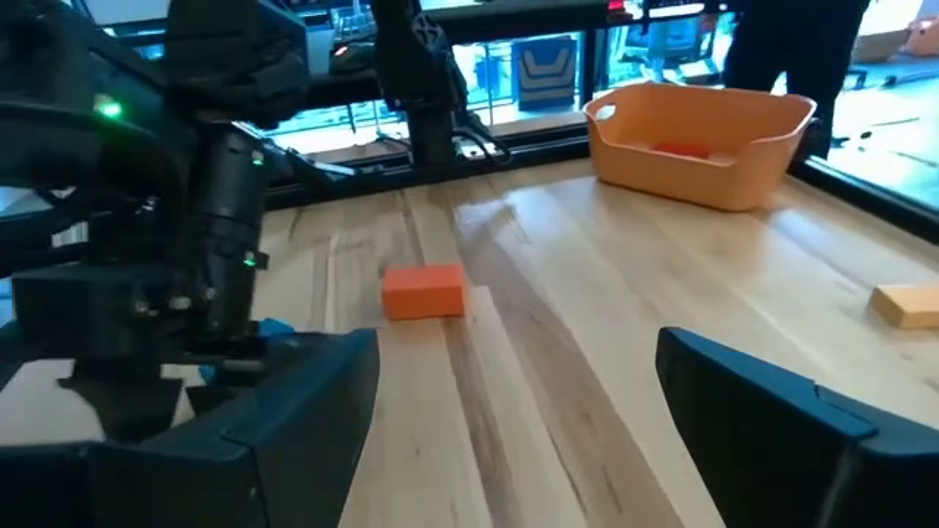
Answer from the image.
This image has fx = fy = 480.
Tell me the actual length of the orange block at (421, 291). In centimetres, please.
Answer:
6.0 cm
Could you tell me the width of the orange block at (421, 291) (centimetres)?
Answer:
3.8 cm
